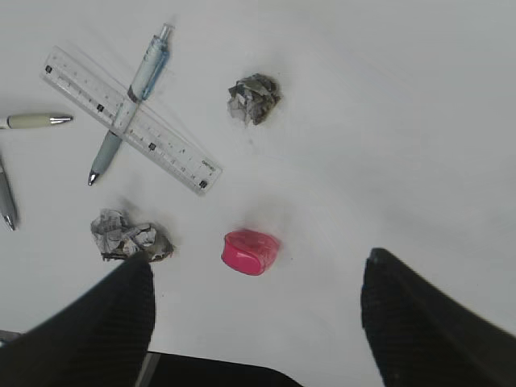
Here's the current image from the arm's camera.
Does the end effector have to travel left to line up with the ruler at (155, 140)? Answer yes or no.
yes
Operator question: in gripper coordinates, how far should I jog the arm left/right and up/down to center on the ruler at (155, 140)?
left by 7.5 cm / down by 2.9 cm
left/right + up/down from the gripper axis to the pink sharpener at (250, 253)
left by 0.2 cm / down by 9.1 cm
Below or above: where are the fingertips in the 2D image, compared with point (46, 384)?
above
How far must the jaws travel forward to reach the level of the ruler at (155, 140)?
about 19.9 cm
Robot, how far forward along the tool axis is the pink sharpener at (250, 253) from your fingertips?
about 13.3 cm
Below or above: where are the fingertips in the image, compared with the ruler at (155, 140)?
below
